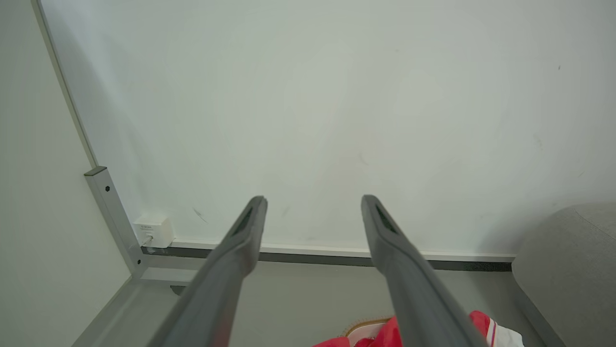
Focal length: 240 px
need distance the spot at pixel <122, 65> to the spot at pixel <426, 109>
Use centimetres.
Approximately 74.3 centimetres.
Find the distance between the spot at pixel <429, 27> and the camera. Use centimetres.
Estimated at 47.8 centimetres.
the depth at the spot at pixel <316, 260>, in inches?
Somewhere near 30.9 inches.
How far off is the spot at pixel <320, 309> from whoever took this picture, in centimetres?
Around 64.9 centimetres.
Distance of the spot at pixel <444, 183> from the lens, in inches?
It's 25.0 inches away.
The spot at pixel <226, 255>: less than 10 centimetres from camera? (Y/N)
Y
